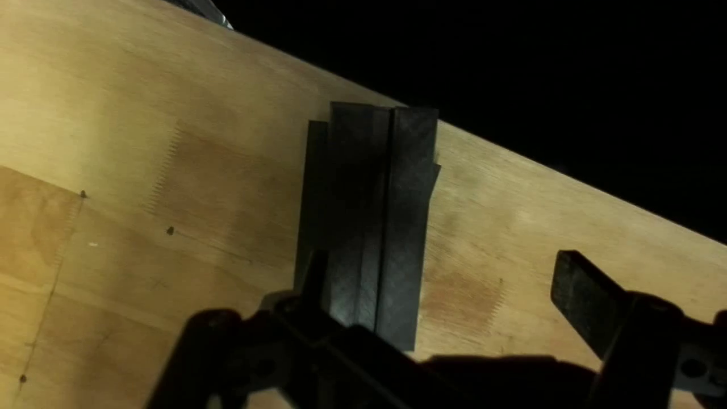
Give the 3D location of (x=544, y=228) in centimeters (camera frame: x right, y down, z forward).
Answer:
(13.5, 1.6, 31.5)

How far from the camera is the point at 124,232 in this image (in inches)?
11.89

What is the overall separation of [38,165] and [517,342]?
37.6 centimetres

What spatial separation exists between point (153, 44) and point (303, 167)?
131 millimetres

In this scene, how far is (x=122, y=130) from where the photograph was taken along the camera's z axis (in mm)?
292

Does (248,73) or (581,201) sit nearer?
(248,73)

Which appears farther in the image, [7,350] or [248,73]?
[7,350]

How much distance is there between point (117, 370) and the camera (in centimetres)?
31.8

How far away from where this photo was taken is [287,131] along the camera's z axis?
0.973ft

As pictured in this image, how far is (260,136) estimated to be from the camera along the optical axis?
0.296 metres

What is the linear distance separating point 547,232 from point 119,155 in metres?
0.317

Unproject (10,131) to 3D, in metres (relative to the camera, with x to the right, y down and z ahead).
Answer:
(-0.246, -0.052, 0.289)

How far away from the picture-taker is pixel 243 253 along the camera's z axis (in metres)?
0.308

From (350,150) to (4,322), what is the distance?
29.0cm

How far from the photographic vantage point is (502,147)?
30.5 cm

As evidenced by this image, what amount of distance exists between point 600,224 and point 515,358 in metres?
0.122

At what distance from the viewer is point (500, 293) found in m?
0.322

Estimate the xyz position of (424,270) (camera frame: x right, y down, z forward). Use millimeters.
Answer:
(45, 49, 317)

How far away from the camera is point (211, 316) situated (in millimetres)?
105

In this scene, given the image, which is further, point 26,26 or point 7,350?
point 7,350

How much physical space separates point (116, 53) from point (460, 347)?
0.329m
